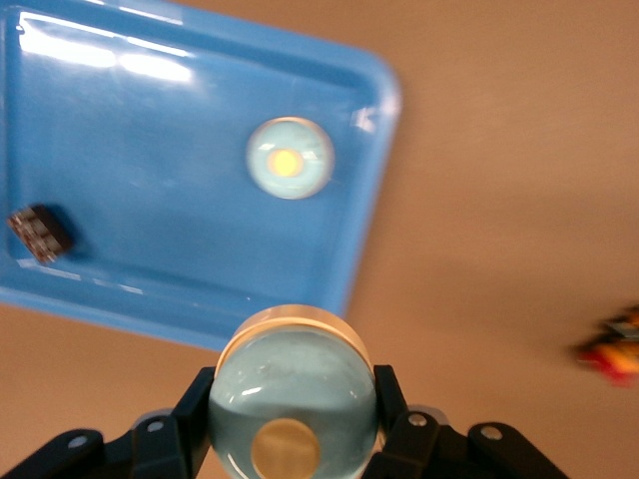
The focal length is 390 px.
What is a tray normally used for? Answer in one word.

Carrying

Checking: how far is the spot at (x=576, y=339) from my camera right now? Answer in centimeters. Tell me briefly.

36.0 cm from the camera.

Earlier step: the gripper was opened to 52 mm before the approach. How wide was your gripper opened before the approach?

52 mm

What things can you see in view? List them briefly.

Blue tray, two round pale blue-green objects, small dark brown block, blurry red-orange-black item, black gripper fingers

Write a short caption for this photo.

A robot gripper holds a round pale blue-green object near a blue tray on an orange-brown surface.

